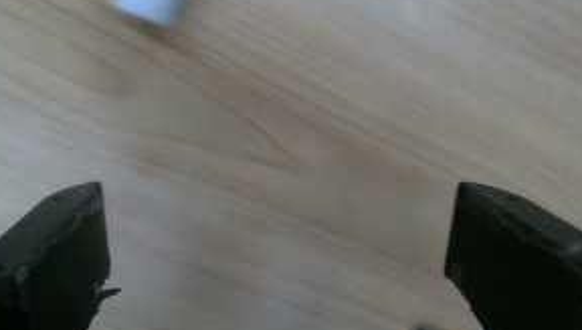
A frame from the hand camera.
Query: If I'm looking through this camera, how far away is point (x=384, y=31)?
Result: 115 millimetres
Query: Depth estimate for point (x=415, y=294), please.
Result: 141 millimetres
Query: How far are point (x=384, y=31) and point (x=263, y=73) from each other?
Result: 32 millimetres
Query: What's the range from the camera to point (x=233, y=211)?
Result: 124 millimetres
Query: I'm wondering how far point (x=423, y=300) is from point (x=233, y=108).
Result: 85 millimetres
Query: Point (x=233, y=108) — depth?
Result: 115 millimetres
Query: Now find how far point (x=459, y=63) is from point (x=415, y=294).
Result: 70 millimetres
